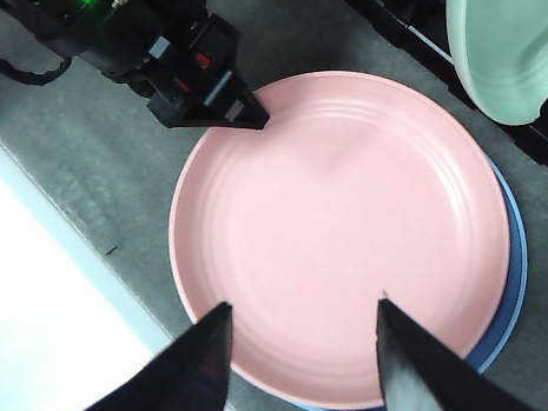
**From the wrist camera, does the white strip seen at (11, 300) show up left or right of the gripper? Tell me briefly.**
Left!

**For a student exercise: find the displacement, in the gripper frame, from the fingertips to the green plate seen at (546, 6). I need it in cm. No need to be exact. Tell me briefly.**
That's 16 centimeters right, 6 centimeters up and 26 centimeters forward.

**Would you say the pink plate seen at (339, 234) is less than 30 centimeters from the gripper's fingertips?**
yes

**Robot, how far forward along the tool axis is the white strip seen at (11, 300) from your fingertips? I need it in cm. No need to be exact. Tell me briefly.**
Close to 19 centimeters.

